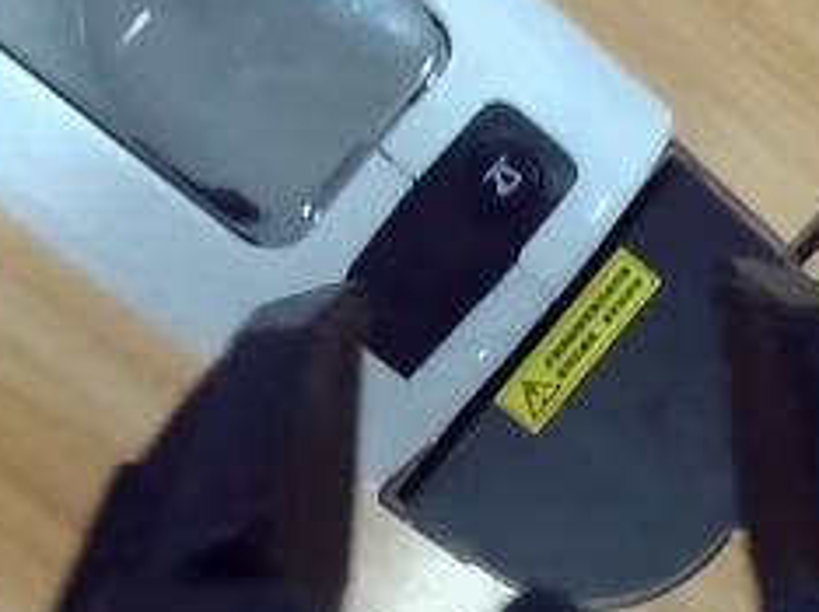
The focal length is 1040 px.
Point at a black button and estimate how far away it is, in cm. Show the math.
Location: (495, 183)
Edge pixels: (407, 197), (499, 278)
Span in the image = √((499 - 407)² + (278 - 197)²) = 123 px
Real span ≈ 2.0 cm
Depth = focal length · real span / span in the image = 1040 · 2.0 / 123 = 16.9 cm
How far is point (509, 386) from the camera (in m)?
0.23
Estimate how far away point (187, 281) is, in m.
0.18
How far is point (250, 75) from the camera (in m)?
0.17
